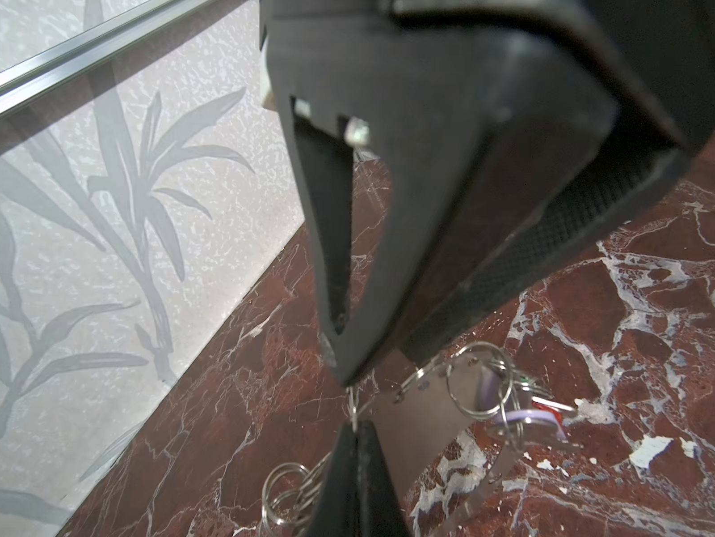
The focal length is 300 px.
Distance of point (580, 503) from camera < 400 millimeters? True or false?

true

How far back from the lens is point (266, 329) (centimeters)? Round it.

Its depth is about 47 centimeters.

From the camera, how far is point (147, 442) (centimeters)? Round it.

Around 44 centimeters.

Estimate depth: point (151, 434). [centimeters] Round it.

Roughly 44 centimeters.

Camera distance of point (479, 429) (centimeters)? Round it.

Roughly 25 centimeters from the viewpoint.

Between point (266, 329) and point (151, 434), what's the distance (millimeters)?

212 millimeters or so.

